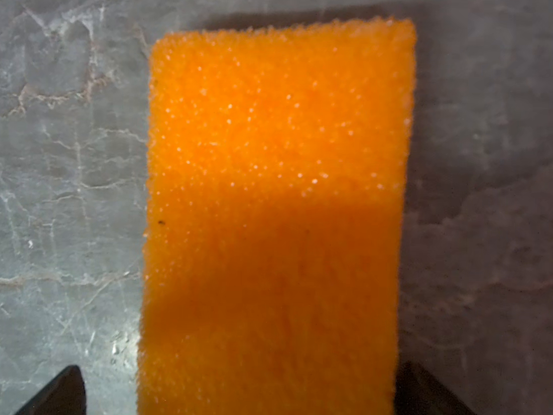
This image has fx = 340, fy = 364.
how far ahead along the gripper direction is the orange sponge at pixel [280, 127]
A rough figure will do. About 2 centimeters.
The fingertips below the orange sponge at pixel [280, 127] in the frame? Yes.
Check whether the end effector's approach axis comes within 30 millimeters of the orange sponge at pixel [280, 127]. No.
